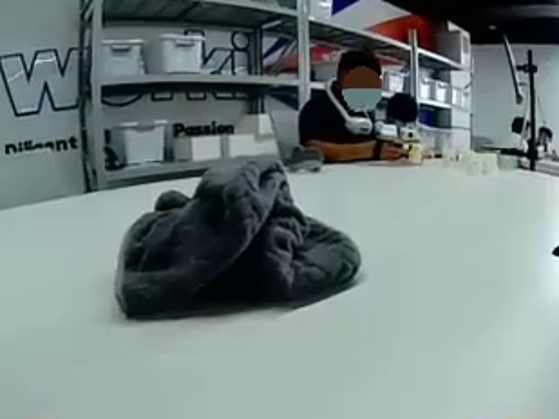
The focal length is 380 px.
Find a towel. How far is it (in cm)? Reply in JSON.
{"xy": [234, 241], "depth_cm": 30.1}
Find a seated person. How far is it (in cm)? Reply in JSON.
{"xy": [348, 114], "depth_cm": 164.3}
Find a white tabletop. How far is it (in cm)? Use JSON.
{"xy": [308, 412], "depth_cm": 20.3}
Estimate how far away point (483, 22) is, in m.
4.452
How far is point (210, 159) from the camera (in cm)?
241.5
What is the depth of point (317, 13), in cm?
257.9
